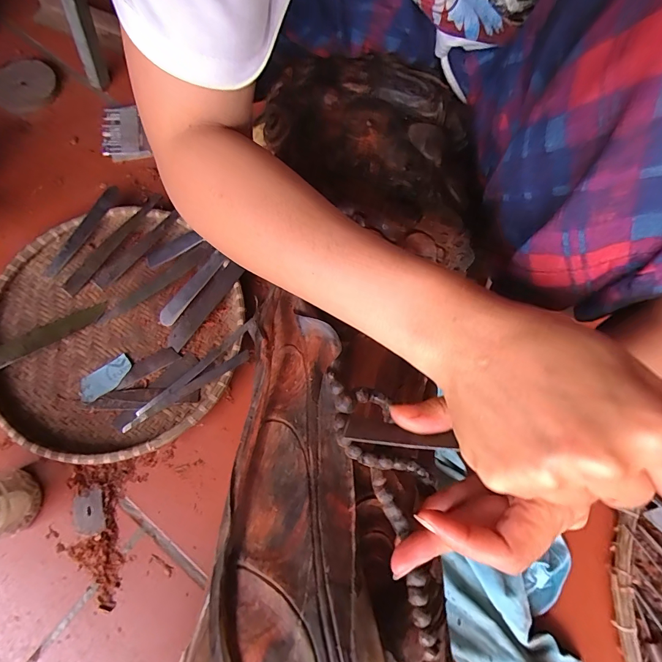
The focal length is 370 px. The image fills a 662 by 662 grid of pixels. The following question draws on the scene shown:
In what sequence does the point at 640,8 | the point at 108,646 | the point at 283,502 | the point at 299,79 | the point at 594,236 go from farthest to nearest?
1. the point at 108,646
2. the point at 299,79
3. the point at 283,502
4. the point at 594,236
5. the point at 640,8

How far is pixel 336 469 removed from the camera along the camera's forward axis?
0.220 meters

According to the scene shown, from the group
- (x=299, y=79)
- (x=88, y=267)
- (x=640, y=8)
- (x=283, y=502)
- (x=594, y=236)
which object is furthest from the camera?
(x=88, y=267)

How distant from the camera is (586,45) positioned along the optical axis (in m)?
0.157

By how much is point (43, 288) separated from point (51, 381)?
0.427 feet

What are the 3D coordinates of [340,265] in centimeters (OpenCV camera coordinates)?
(0.5, -3.5, 20.1)

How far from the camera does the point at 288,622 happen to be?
185 mm

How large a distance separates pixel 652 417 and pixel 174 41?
27.3 cm

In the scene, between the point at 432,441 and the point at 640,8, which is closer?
the point at 640,8

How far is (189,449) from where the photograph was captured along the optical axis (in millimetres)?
472

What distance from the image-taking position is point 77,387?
0.478 metres

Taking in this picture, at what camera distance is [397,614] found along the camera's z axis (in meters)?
0.203

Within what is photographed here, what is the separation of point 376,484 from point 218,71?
247 millimetres

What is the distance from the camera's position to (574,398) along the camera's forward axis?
144mm

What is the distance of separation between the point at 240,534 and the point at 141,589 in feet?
1.078

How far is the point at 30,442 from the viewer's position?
43.6cm

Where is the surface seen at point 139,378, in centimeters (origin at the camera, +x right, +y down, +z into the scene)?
(-25.2, 6.3, 48.4)

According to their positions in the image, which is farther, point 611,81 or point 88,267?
point 88,267

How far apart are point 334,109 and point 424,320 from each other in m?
0.227

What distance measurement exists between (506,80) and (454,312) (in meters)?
0.190

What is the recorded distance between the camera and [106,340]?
1.626ft

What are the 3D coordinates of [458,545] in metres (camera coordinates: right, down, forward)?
(0.060, 0.102, 0.181)

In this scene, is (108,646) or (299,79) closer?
(299,79)
